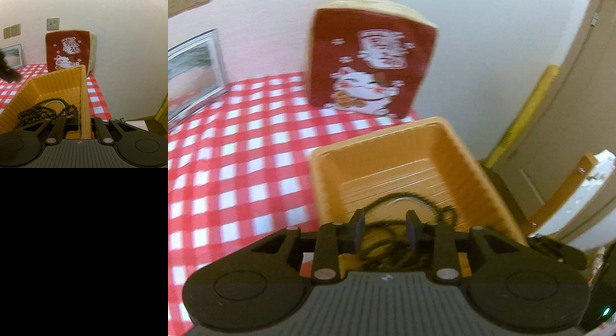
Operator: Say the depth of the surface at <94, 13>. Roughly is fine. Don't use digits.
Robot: Fifty-two centimetres
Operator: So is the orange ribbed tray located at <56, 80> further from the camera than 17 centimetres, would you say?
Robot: Yep
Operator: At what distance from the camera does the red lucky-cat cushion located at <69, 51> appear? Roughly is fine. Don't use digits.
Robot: Forty-three centimetres
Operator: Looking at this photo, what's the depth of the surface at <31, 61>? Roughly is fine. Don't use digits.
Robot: Sixty-three centimetres
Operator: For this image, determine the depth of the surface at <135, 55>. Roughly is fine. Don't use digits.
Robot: Sixty-nine centimetres
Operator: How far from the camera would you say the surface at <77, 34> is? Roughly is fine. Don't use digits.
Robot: Thirty-eight centimetres
